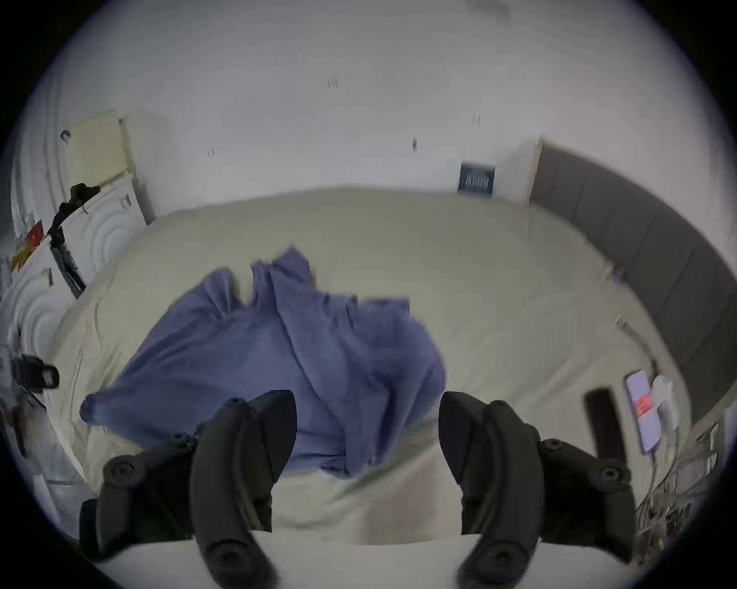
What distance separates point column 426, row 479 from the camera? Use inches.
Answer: 6.7 in
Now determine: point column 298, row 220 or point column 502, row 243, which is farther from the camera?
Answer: point column 298, row 220
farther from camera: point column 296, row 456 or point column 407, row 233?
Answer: point column 407, row 233
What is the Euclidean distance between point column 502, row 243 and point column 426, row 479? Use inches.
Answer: 21.1 in
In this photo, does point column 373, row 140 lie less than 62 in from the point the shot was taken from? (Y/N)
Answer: Y
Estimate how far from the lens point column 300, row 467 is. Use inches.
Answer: 6.9 in
